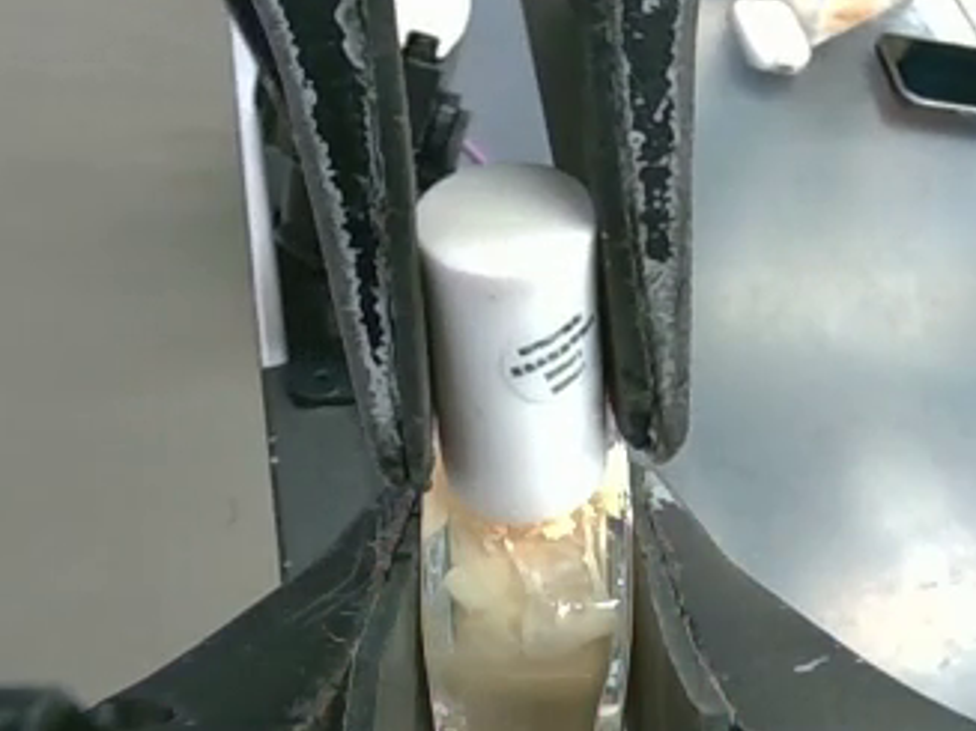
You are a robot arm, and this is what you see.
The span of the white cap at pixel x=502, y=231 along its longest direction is 0.03 m.
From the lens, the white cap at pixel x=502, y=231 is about 0.09 m away.
